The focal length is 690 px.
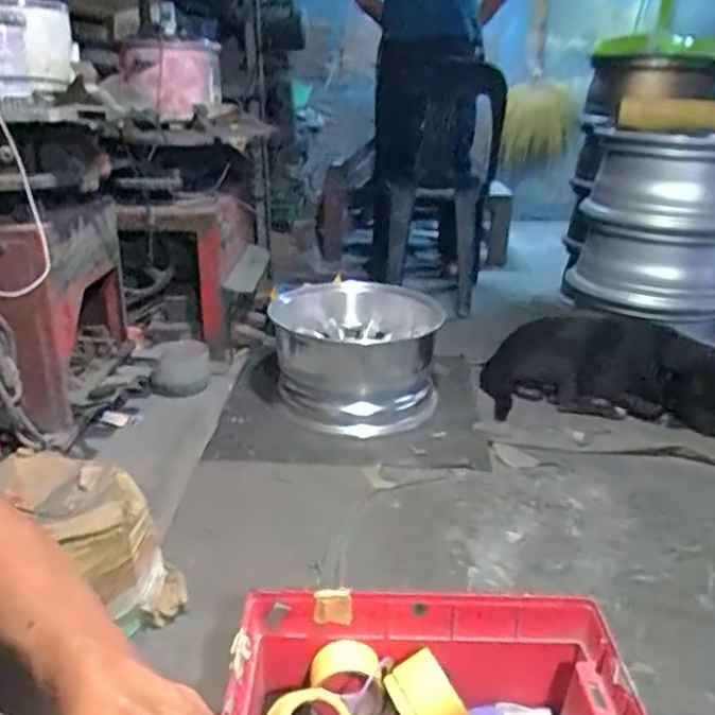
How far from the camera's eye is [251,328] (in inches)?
82.56

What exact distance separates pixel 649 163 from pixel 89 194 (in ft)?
4.401

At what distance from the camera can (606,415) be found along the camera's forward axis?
166.5 cm

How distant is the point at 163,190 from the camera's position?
71.72 inches

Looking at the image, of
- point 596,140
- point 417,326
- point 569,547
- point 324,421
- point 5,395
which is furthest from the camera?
point 596,140

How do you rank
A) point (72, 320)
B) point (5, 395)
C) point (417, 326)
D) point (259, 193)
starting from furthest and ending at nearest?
point (259, 193) → point (417, 326) → point (72, 320) → point (5, 395)

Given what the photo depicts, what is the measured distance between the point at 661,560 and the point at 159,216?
4.692 feet

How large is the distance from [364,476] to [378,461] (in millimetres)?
62

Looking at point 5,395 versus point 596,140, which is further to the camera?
point 596,140

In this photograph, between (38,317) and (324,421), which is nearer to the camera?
(38,317)

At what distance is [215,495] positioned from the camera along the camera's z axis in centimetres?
134.6

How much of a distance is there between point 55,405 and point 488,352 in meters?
1.155

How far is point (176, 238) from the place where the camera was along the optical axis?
1.932 metres

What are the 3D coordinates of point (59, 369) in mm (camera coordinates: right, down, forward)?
(-581, 24, 1352)

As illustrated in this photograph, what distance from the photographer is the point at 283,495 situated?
1357 mm

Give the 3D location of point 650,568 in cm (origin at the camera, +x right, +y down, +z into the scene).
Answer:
(48.7, 35.0, 114.9)

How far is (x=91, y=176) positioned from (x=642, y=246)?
1319mm

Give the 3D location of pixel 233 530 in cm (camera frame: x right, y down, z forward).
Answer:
(-21.7, 30.4, 121.4)

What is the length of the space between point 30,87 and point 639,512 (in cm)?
133.5

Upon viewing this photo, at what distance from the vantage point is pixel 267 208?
8.771 ft

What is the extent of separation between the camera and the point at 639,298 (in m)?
1.857

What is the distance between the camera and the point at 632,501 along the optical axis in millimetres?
1325

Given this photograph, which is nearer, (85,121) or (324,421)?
(85,121)
